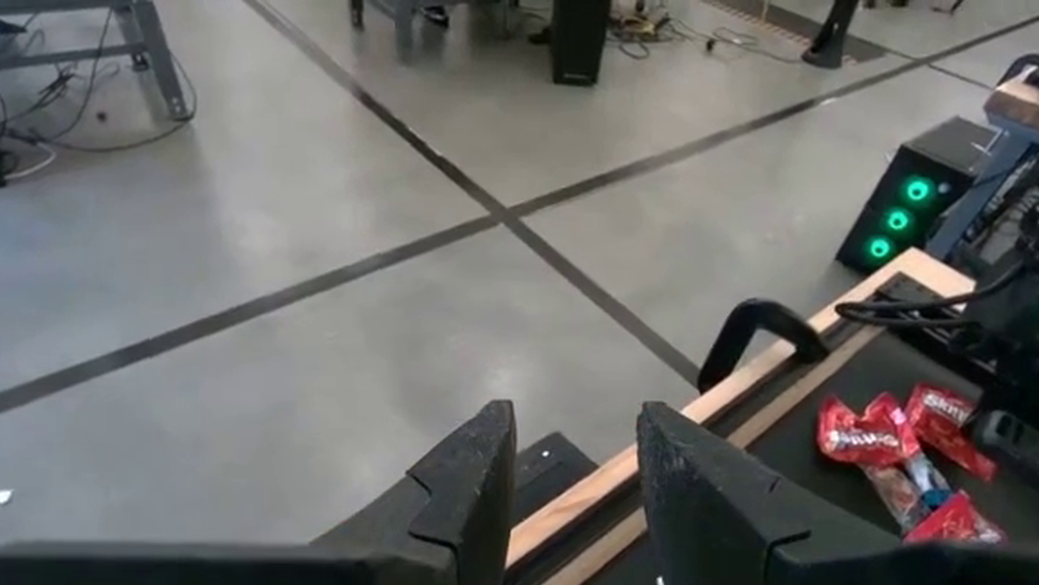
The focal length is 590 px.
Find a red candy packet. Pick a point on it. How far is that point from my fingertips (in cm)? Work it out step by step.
Where the fingertips would meet: pixel (582, 432), depth ≈ 11.0 cm
Red candy packet: pixel (872, 441), depth ≈ 50.9 cm
Ahead = object depth - fingertip depth = 50.9 - 11.0 = 39.9 cm
Right of the fingertips ≈ 29.2 cm
Down from the fingertips ≈ 7.9 cm
Straight-line distance = √(ahead² + right² + down²) = √(39.9² + 29.2² + 7.9²) = 50.1 cm
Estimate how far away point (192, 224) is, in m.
2.052
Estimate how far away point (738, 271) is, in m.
2.168
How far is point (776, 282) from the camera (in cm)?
214.0
